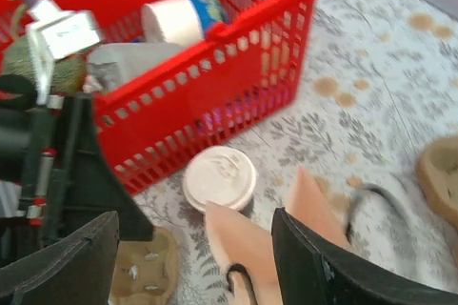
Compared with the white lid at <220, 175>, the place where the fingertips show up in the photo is lower.
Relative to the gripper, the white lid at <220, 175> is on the right.
